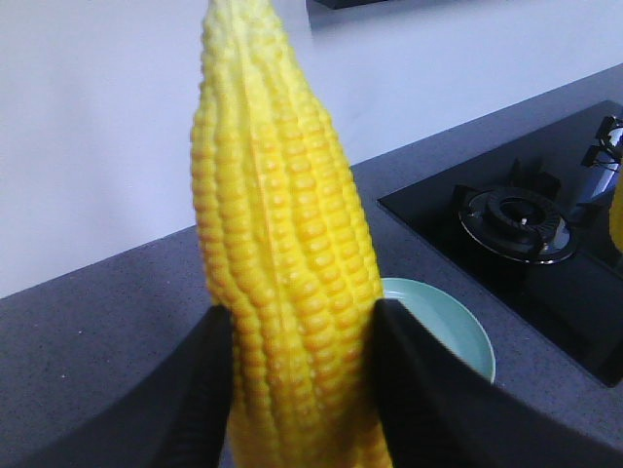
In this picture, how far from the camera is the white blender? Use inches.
White blender not visible.
